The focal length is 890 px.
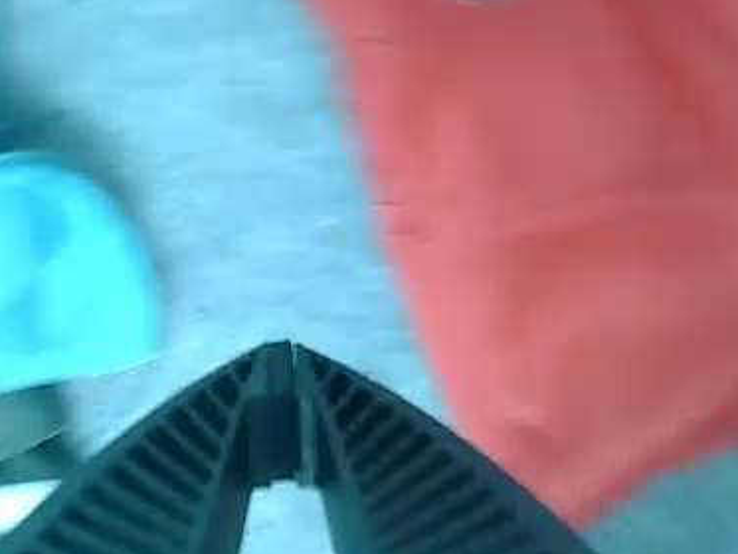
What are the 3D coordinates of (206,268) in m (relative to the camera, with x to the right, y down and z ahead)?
(-0.047, -0.003, 0.259)

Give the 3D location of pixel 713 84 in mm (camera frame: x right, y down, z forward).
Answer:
(93, -52, 242)

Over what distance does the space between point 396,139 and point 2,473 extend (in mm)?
146

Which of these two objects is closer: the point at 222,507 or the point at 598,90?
the point at 222,507

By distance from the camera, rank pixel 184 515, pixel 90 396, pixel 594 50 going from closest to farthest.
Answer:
pixel 184 515 < pixel 594 50 < pixel 90 396

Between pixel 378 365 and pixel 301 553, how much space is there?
6.2 centimetres

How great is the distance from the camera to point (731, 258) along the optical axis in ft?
0.824

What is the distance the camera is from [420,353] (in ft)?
0.855

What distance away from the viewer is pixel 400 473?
106 millimetres

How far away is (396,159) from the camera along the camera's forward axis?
0.820 feet

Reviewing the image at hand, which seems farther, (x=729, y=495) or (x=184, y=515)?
(x=729, y=495)

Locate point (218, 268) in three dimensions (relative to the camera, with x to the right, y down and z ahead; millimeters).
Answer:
(-44, -3, 259)

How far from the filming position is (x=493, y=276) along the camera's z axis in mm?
256

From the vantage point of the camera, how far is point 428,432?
0.112 metres

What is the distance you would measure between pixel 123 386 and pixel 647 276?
0.510ft

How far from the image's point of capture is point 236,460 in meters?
0.114

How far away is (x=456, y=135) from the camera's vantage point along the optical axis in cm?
24.8

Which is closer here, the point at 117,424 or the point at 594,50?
the point at 594,50

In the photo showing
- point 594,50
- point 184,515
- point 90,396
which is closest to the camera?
point 184,515

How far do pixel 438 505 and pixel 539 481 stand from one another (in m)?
0.172

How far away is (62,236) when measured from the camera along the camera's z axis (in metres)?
0.245

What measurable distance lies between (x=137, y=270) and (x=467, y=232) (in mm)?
94

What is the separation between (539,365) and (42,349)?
0.457 ft
